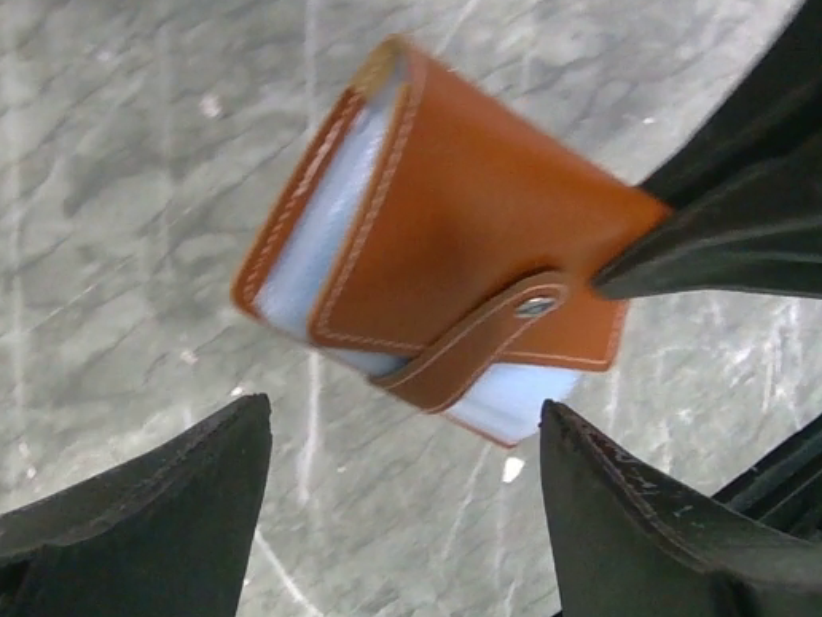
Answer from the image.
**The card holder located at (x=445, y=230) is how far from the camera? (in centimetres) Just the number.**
14.5

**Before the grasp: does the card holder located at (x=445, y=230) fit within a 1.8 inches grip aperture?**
No.

